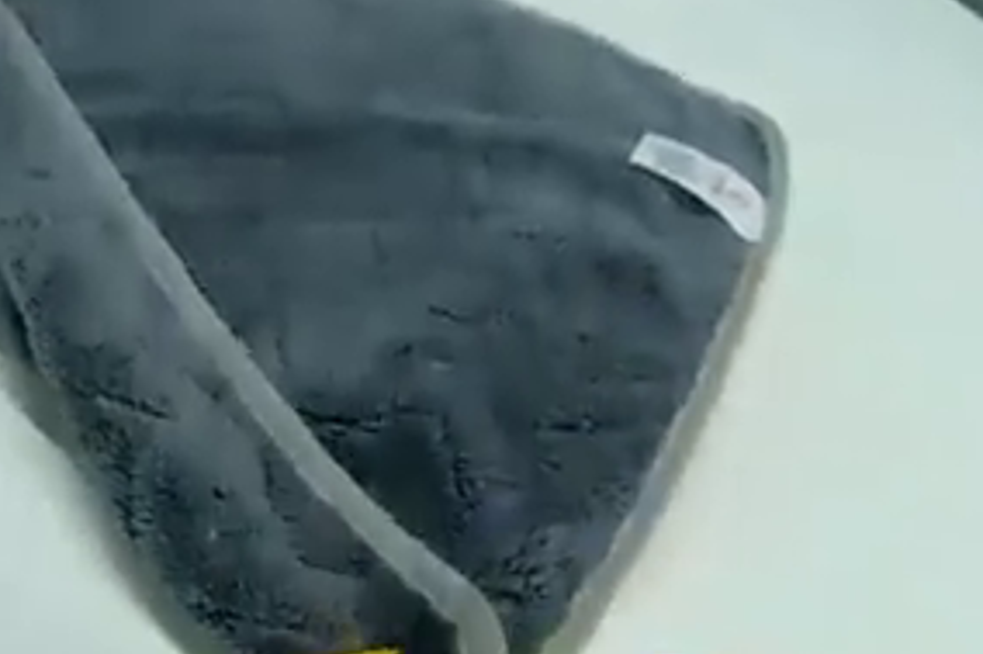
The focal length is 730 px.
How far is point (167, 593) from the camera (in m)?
0.13
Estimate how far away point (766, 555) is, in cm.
16.4
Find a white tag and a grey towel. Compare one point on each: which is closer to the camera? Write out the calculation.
White tag: pixel (662, 157), depth ≈ 25.3 cm
Grey towel: pixel (340, 278), depth ≈ 18.3 cm
Depths: 18.3 < 25.3
Answer: grey towel
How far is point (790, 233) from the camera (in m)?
0.25
